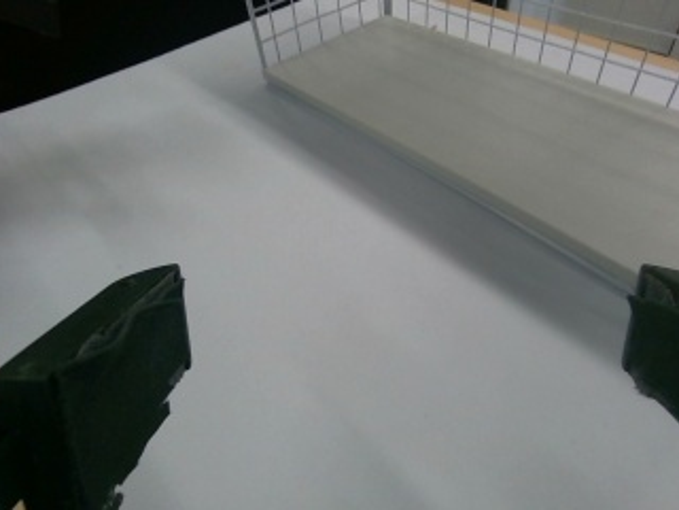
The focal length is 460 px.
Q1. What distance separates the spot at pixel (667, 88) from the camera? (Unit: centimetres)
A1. approximately 34.6 centimetres

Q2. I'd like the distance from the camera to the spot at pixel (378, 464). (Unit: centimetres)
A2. approximately 19.2 centimetres

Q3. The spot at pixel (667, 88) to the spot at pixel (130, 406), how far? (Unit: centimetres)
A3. approximately 42.7 centimetres

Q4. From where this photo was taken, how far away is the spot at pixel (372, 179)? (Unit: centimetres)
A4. approximately 31.6 centimetres

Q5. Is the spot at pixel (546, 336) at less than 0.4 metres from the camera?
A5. yes

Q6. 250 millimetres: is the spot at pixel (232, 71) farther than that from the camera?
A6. yes

